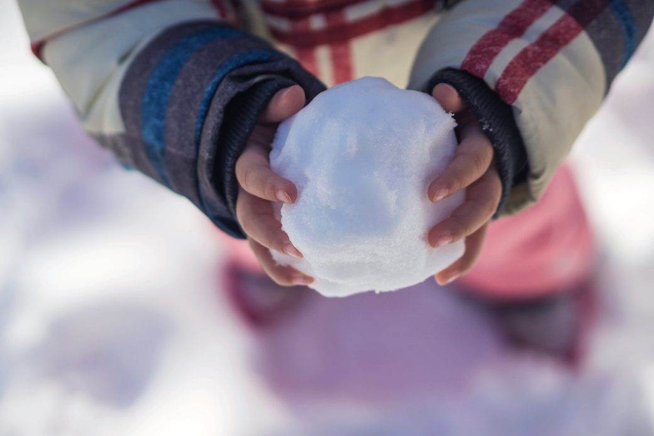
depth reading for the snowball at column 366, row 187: 41 cm
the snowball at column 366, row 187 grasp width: 10 cm
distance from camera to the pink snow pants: 68 cm
